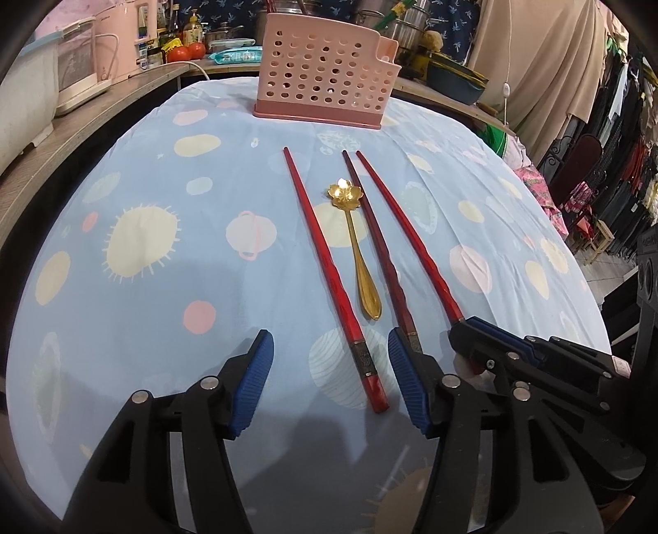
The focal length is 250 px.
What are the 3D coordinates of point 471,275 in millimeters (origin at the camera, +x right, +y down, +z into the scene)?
(113, 7, 179)

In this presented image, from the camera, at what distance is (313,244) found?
0.17 metres

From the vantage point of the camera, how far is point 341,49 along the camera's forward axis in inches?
8.64

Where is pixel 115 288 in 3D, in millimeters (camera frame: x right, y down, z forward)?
(-133, 14, 114)

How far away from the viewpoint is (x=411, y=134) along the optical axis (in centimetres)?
33.5

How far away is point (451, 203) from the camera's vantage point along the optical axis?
235mm

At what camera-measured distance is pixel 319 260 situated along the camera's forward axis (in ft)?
0.52

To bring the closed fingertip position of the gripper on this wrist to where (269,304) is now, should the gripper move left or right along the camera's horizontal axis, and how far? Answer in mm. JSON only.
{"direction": "left", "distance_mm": 33}

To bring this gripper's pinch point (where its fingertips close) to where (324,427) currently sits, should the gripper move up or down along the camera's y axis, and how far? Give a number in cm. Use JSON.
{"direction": "down", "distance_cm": 4.1}

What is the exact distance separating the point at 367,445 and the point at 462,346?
0.257ft

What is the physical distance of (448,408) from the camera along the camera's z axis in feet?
0.21

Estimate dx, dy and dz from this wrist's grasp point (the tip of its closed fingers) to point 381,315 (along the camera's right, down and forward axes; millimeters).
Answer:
(29, -7, 9)

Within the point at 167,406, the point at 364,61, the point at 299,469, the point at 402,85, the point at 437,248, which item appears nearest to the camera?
the point at 167,406

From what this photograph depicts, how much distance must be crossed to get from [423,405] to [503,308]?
14.7 cm

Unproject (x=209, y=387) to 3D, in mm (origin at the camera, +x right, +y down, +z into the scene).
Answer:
(-40, 41, 71)

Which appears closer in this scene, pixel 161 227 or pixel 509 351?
pixel 509 351

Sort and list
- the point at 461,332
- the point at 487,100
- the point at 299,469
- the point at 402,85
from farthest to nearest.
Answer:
the point at 487,100 > the point at 402,85 > the point at 461,332 > the point at 299,469

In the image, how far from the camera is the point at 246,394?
0.08 metres

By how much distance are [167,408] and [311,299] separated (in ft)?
0.32

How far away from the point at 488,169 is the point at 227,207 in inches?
15.69

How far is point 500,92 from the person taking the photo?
2.756ft

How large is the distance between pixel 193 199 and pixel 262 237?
0.226 ft

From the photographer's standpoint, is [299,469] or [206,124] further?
[206,124]

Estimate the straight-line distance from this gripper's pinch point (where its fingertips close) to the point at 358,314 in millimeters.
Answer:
21

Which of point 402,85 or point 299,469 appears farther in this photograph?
point 402,85

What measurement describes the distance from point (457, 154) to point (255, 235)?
13.45 inches

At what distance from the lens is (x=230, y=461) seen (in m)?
0.08
